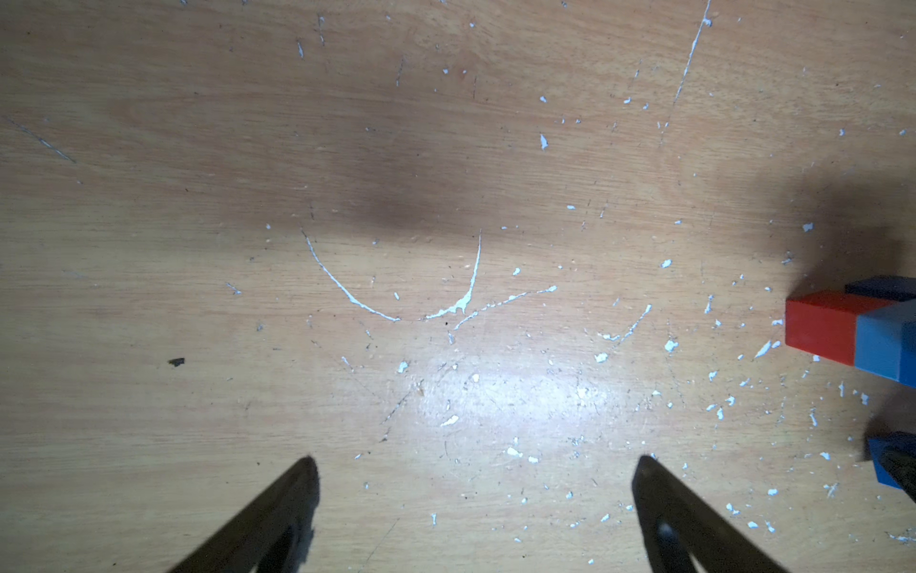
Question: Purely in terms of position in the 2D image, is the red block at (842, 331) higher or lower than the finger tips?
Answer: higher

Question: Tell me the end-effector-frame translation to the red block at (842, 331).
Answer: right by 23.9 cm, down by 2.6 cm, forward by 10.6 cm

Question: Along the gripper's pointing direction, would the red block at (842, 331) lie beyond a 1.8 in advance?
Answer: yes

